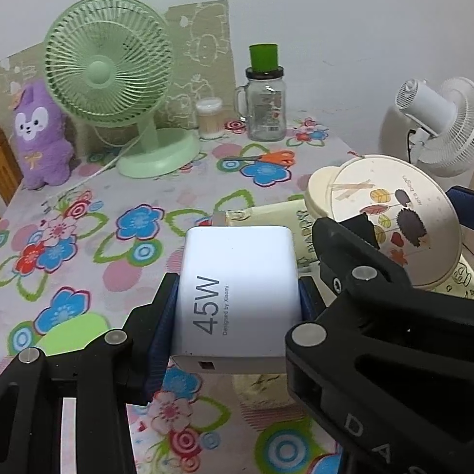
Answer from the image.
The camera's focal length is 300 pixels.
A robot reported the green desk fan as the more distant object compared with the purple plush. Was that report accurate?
no
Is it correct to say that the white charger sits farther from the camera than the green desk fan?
no
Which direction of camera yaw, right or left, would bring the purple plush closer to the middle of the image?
left
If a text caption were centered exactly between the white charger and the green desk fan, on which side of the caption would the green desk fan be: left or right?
left
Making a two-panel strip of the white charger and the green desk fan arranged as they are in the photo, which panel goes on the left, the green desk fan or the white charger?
the green desk fan
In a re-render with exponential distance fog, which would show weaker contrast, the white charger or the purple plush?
the purple plush
